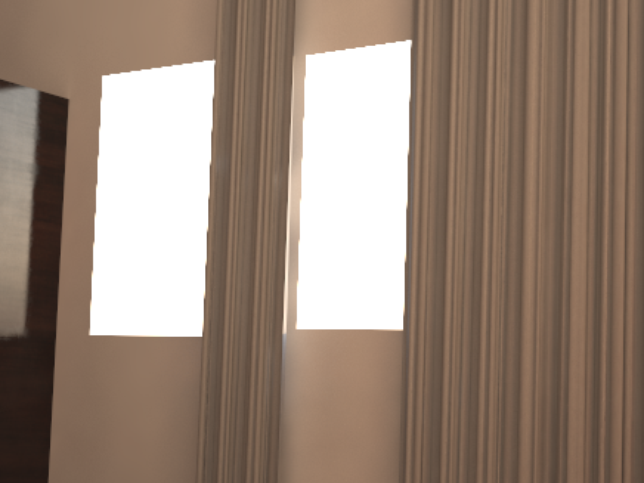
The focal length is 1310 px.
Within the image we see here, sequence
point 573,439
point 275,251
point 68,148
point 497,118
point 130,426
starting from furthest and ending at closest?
point 68,148 → point 130,426 → point 275,251 → point 497,118 → point 573,439

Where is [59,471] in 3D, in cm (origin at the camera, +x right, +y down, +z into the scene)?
(-113, 99, 555)

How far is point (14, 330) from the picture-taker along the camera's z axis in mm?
5429

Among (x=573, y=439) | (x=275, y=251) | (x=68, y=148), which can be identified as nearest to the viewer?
(x=573, y=439)

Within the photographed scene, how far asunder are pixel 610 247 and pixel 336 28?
4.66 ft

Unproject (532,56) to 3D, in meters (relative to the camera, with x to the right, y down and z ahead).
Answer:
(0.70, -0.62, 4.49)

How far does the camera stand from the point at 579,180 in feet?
14.3

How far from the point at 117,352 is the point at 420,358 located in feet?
4.86

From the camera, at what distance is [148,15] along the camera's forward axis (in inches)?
219

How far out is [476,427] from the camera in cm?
449

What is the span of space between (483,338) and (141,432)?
161cm

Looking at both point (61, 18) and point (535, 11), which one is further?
point (61, 18)

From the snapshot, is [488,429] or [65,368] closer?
[488,429]

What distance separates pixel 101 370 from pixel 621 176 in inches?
92.8

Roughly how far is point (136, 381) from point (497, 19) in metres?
2.07

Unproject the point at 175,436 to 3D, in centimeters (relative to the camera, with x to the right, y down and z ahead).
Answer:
(-59, 79, 524)

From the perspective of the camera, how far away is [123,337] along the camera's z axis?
5.44m

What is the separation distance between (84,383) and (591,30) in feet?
8.35

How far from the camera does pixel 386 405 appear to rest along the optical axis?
187 inches

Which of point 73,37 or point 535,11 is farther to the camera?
point 73,37

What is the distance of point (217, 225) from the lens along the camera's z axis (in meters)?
5.17

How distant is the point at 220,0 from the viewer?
523 cm

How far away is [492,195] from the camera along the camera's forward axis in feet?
14.8
